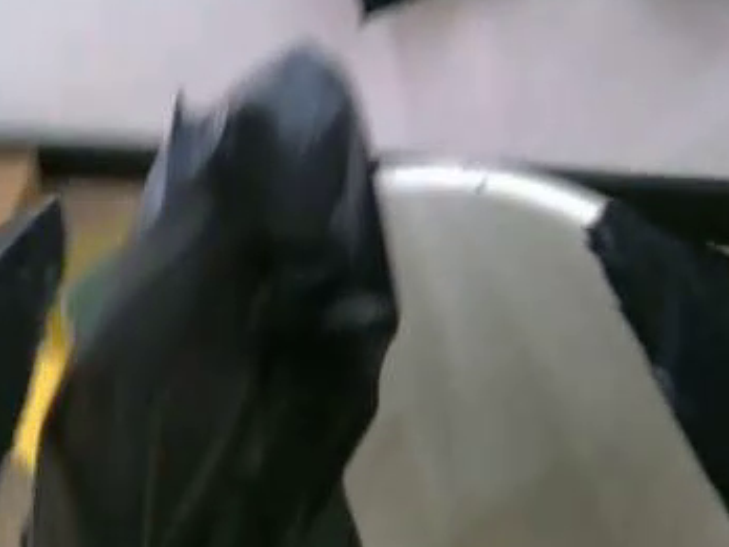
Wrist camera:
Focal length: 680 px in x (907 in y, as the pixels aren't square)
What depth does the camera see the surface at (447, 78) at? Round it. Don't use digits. twenty-three inches
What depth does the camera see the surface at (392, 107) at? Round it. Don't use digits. twenty-four inches
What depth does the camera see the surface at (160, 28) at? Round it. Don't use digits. twenty-three inches
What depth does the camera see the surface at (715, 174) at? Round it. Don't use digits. twenty-three inches
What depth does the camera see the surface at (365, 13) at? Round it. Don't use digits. nineteen inches
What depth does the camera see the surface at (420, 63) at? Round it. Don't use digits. twenty-two inches
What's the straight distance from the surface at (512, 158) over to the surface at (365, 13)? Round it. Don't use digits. seven inches
